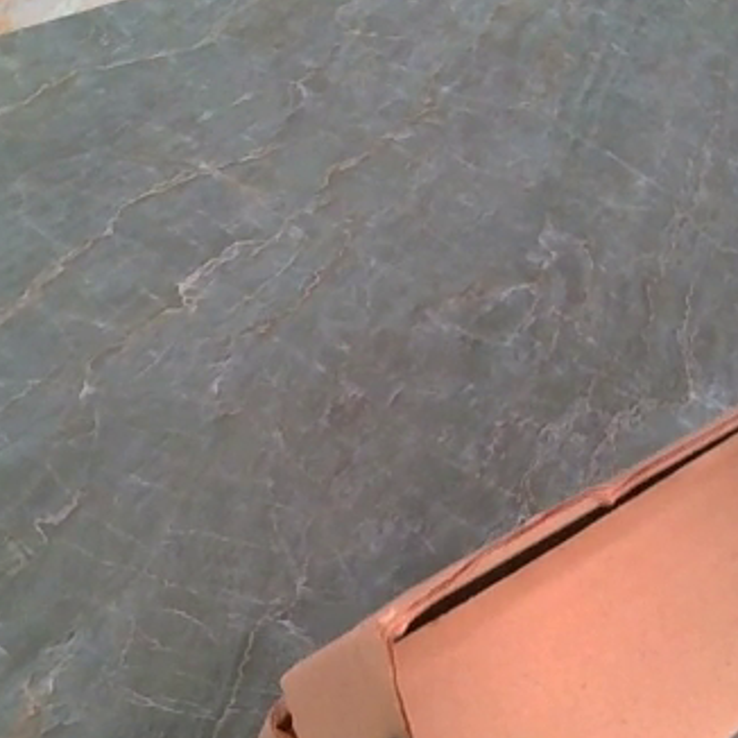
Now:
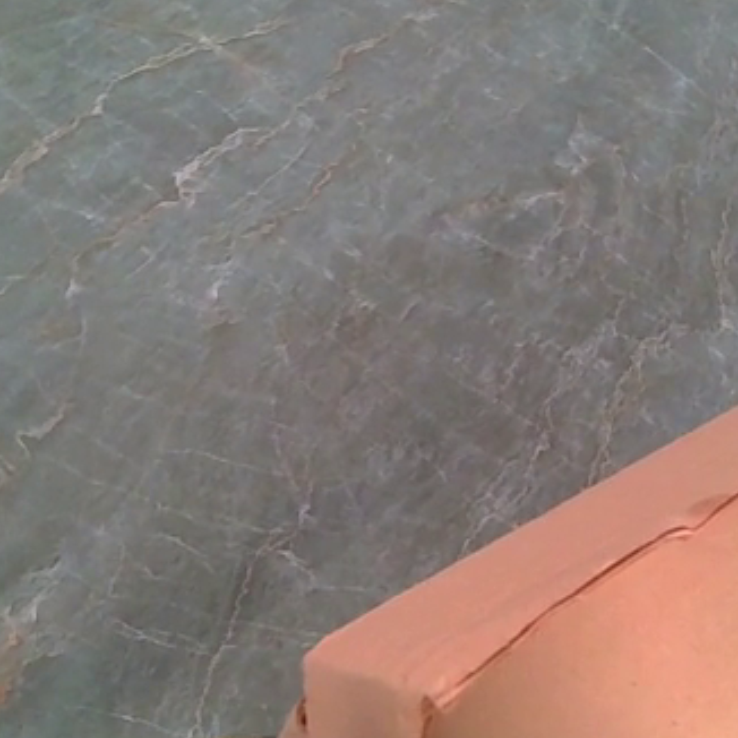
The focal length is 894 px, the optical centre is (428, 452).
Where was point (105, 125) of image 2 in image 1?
[115, 244]
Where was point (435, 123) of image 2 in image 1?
[415, 228]
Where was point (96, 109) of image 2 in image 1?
[107, 231]
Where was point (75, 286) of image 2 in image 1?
[89, 387]
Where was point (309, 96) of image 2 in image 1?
[298, 210]
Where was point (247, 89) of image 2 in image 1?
[243, 207]
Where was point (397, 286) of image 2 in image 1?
[383, 375]
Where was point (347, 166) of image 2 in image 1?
[335, 270]
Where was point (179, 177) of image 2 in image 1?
[182, 287]
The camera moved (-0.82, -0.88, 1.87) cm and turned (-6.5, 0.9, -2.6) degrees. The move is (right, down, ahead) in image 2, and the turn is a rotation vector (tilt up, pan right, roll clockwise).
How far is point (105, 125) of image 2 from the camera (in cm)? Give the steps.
Match in image 1: (115, 244)
Lens distortion: small
With the camera's turn undone = (115, 244) rotated by (6.5, -0.9, 2.6) degrees = (100, 117)
Shift in y = 117 - 125 = -8 px, too small to triangulate
Depth by eye: about 27.5 cm
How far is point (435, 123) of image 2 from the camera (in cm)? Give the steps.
Match in image 1: (415, 228)
Lens distortion: small
With the camera's turn undone = (415, 228) rotated by (6.5, -0.9, 2.6) degrees = (413, 116)
Shift in x = 413 - 435 = -22 px
Pixels from centre = 413 - 428 = -15 px
Depth = (focal length * move right - pixels from centre * move ahead) / shift = (894 * (-0.82) - (-15) * 1.87) / (-22) = (-733.08 - (-28.05)) / (-22) = -705.03 / (-22) = 32.0 cm
